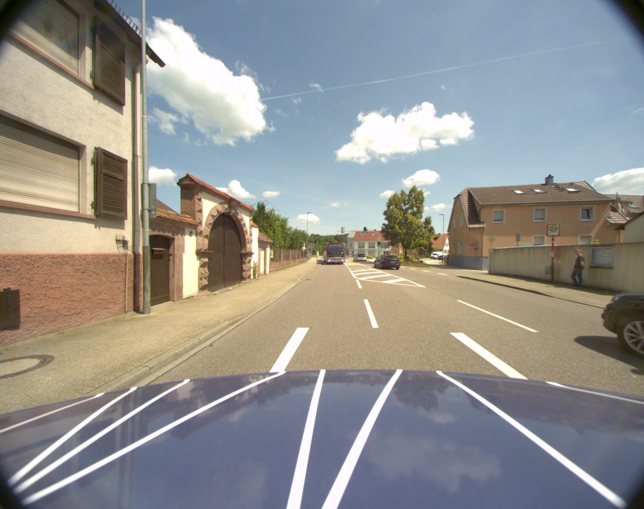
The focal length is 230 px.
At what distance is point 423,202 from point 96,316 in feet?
112

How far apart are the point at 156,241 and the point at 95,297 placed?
2.23 metres

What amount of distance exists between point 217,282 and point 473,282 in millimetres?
13849

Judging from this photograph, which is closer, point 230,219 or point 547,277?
point 230,219

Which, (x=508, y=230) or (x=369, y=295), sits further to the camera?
(x=508, y=230)

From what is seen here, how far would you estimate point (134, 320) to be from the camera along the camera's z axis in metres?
5.35

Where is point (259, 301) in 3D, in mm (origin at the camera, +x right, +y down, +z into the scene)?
(-2267, 1569, 7984)

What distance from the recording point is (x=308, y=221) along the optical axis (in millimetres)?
37895

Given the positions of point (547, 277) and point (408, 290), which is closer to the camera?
point (408, 290)

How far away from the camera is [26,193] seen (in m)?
3.80

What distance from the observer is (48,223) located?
155 inches

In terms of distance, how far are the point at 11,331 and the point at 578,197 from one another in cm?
3634

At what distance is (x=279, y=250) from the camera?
1932cm

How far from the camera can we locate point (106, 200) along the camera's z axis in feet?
15.7

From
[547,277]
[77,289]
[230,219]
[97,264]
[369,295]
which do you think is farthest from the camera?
[547,277]

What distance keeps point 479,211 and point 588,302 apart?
63.7ft

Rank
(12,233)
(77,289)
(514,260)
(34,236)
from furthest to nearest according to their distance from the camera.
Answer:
1. (514,260)
2. (77,289)
3. (34,236)
4. (12,233)

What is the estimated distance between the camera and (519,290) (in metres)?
10.2

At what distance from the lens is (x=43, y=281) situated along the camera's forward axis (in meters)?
3.85

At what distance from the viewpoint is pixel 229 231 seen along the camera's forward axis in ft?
36.1

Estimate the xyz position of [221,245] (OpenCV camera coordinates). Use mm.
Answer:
(-4631, -503, 10335)

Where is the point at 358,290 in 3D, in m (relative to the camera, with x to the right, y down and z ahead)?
(1.56, 1.50, 10.09)

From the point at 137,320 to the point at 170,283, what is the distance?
171cm
